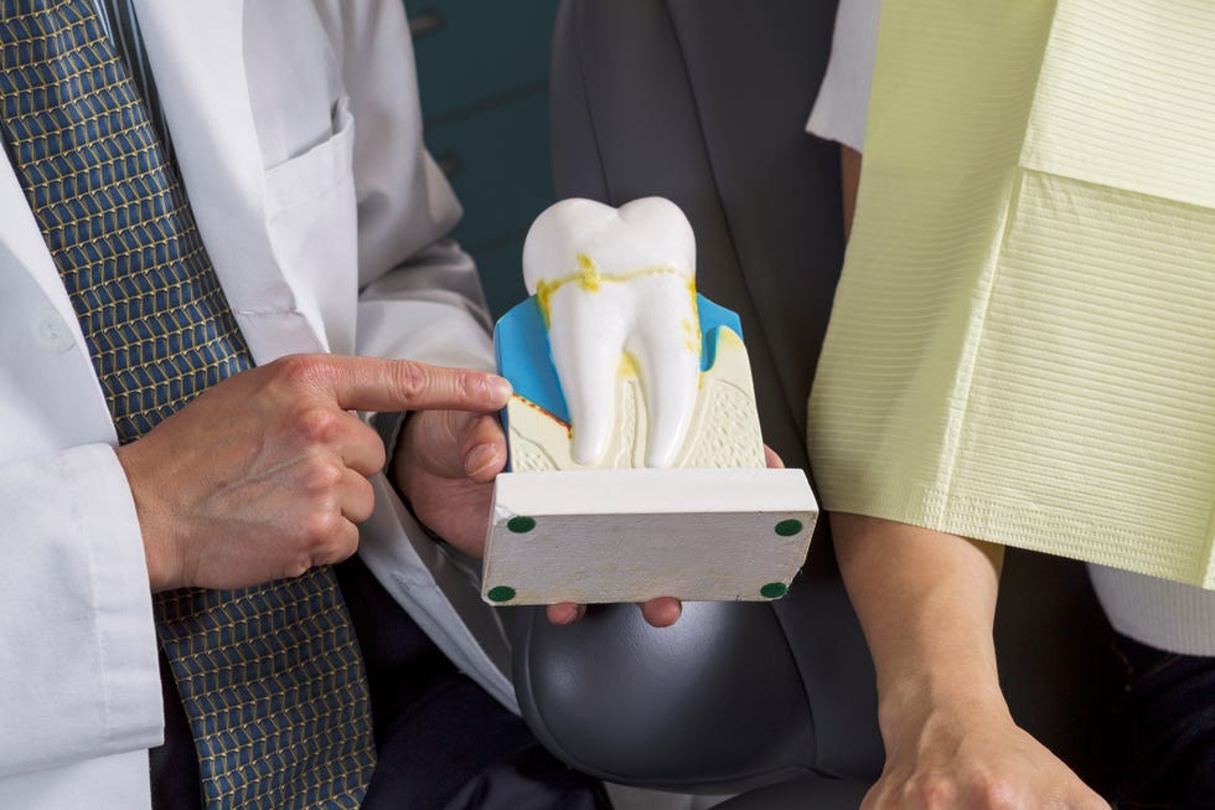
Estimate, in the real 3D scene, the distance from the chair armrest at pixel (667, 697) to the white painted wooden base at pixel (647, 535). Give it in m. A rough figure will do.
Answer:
approx 0.12m
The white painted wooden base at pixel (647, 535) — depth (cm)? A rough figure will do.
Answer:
It's about 85cm away.
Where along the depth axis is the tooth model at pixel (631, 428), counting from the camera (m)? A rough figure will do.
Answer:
It's roughly 0.89m from the lens.
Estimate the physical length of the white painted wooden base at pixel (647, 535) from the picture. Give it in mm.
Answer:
136mm end to end.
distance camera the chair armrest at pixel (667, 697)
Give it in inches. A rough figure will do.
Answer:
37in or so.
